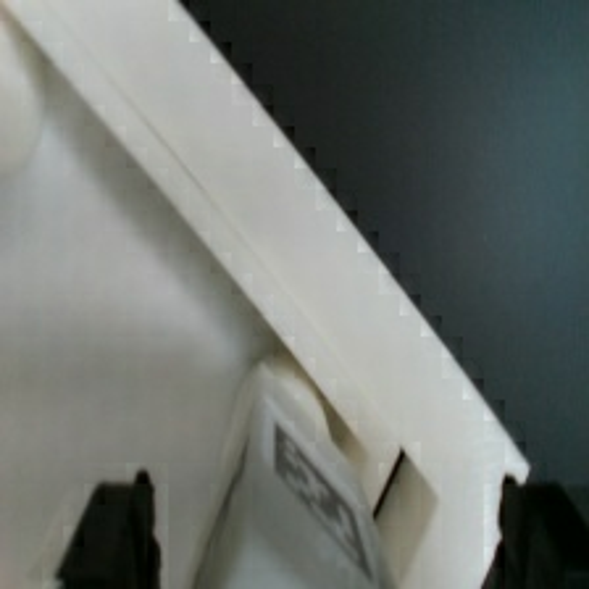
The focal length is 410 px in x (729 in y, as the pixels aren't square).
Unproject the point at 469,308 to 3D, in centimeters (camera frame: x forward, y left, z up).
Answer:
(14.5, -5.9, -0.4)

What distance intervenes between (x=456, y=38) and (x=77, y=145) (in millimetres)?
126

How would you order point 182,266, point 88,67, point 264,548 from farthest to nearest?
1. point 182,266
2. point 88,67
3. point 264,548

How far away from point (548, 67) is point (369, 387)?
0.299 feet

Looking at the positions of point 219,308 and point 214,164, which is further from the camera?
point 219,308

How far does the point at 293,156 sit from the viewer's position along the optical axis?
0.113 meters

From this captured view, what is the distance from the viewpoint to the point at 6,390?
136mm

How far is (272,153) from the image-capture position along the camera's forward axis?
11.2cm

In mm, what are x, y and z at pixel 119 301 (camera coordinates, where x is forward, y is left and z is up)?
(136, 59, -2)

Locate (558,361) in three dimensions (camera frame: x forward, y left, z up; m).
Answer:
(0.148, -0.092, -0.014)

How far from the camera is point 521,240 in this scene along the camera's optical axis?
145mm

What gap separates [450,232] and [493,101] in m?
0.028

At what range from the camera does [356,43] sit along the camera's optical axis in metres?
0.139

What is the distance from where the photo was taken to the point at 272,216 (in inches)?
4.46

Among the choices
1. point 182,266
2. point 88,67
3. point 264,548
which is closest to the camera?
point 264,548

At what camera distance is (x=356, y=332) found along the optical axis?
116mm

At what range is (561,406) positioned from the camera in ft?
0.488

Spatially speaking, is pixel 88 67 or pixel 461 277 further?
pixel 461 277

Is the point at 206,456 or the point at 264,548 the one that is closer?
the point at 264,548

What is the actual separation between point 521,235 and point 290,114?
83 millimetres

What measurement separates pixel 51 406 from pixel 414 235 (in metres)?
0.125

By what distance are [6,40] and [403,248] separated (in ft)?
0.417

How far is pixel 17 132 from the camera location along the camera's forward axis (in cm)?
12.9
